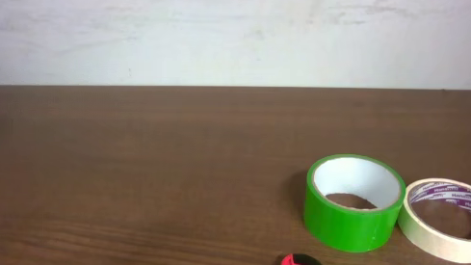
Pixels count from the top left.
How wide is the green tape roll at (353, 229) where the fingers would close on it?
8 centimetres
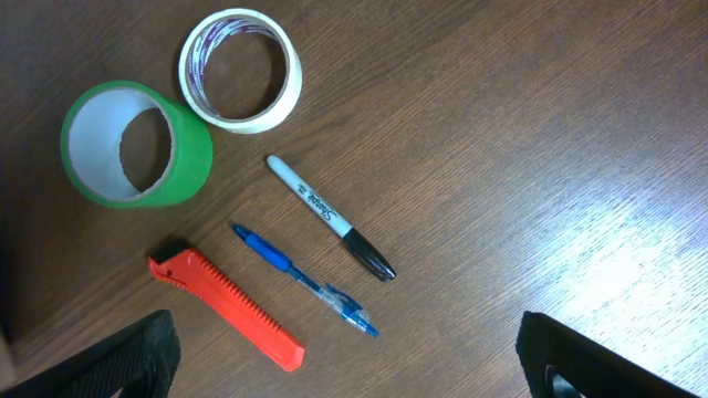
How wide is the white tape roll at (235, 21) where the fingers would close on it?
9 centimetres
